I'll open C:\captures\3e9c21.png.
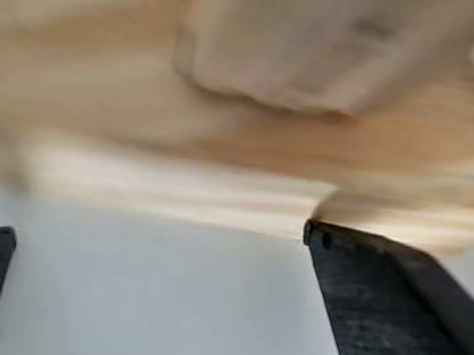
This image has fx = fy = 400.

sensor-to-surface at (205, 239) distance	4.1 inches
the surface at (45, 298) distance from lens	3.5 inches
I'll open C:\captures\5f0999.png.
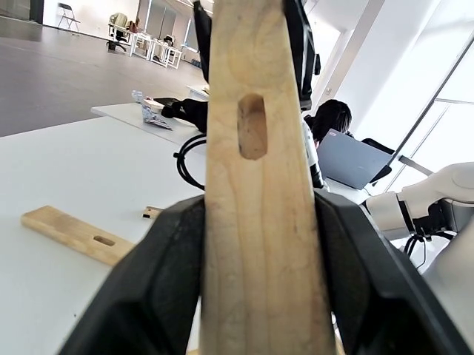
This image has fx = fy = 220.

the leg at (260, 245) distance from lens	3.0 inches
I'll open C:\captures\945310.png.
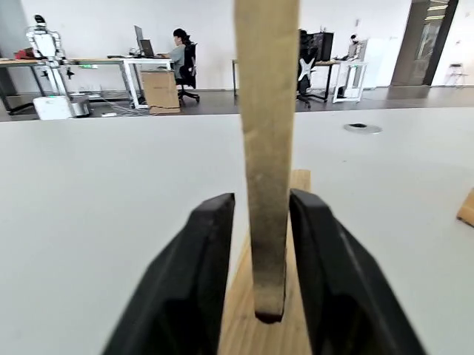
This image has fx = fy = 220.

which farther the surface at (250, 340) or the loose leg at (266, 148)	the surface at (250, 340)
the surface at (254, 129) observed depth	2.5 inches
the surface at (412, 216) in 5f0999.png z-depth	12.5 inches
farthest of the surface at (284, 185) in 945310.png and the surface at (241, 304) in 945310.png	the surface at (241, 304) in 945310.png
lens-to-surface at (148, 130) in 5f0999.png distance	30.9 inches
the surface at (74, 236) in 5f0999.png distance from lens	12.5 inches
